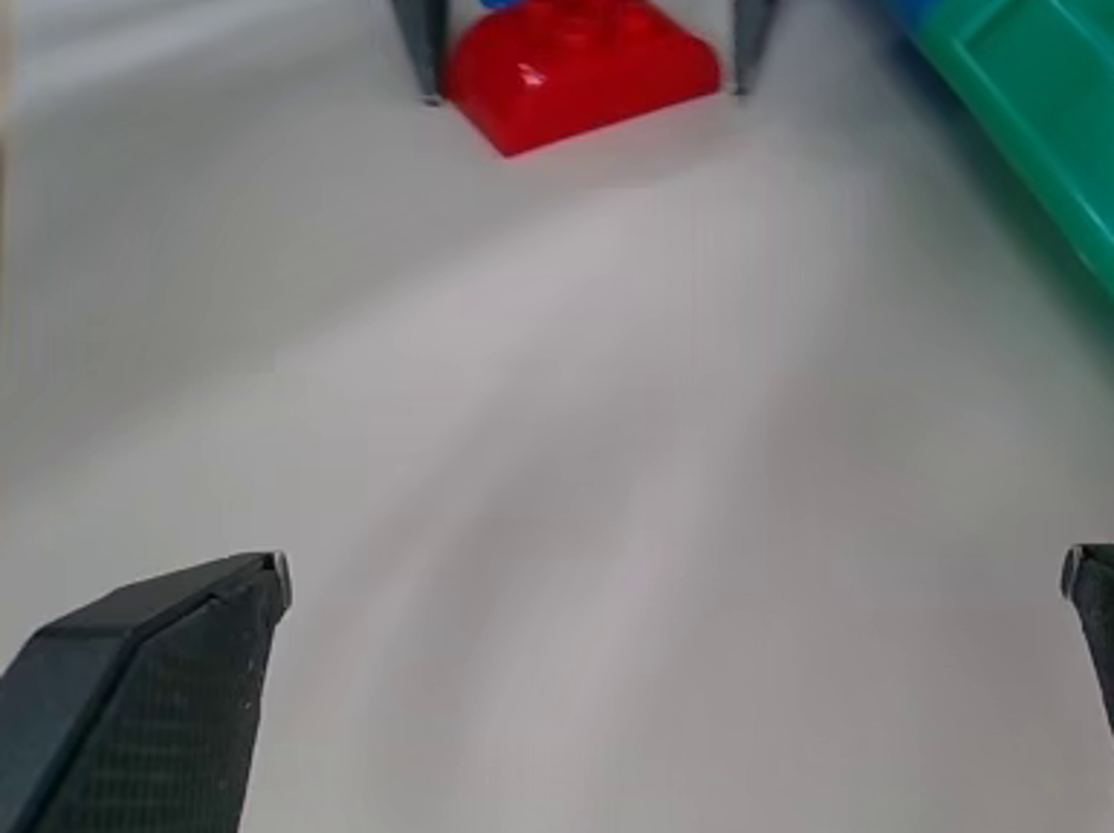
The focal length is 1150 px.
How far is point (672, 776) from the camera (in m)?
0.179
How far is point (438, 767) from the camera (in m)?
0.179
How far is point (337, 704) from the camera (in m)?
0.187
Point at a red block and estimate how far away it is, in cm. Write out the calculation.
Pixel: (559, 65)
Endpoints: (450, 95), (677, 24)
Span in pixels = sqrt((677 - 450)^2 + (95 - 24)^2) = 238 px
Physical span: about 5.7 cm
Distance = focal length * physical span / span in pixels = 1150 * 5.7 / 238 = 27.5 cm
